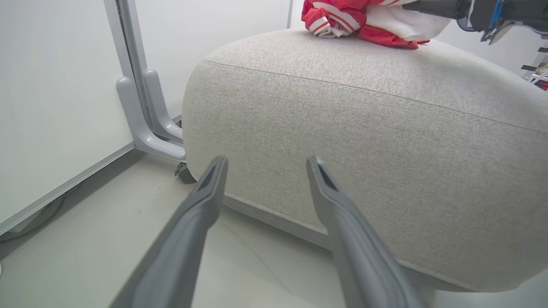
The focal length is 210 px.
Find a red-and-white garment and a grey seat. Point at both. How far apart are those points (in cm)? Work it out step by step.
Red-and-white garment: at (391, 26), depth ≈ 29.0 cm
Grey seat: at (419, 121), depth ≈ 21.2 cm
Gap across the image ≈ 14.6 cm
Depth gap = 29.0 - 21.2 = 7.8 cm
Total distance = sqrt(gap across the image^2 + depth gap^2) = sqrt(14.6^2 + 7.8^2) = 16.6 cm
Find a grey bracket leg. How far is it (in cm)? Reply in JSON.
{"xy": [149, 143], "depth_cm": 54.3}
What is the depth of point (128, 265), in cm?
36.6
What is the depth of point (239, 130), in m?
0.29
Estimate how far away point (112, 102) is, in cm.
46.1
